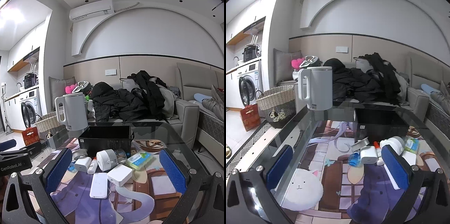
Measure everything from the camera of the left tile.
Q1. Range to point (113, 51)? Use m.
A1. That's 1.494 meters.

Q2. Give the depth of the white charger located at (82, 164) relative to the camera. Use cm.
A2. Around 26.1 centimeters.

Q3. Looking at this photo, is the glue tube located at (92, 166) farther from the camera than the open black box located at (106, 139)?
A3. No.

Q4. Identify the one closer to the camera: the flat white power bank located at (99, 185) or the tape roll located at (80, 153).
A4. The flat white power bank is nearer.

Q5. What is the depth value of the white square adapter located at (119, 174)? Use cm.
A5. The camera is 22.2 centimeters from the white square adapter located at (119, 174).

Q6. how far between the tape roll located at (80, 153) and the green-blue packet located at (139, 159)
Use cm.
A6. Best guess: 18.0 centimeters.

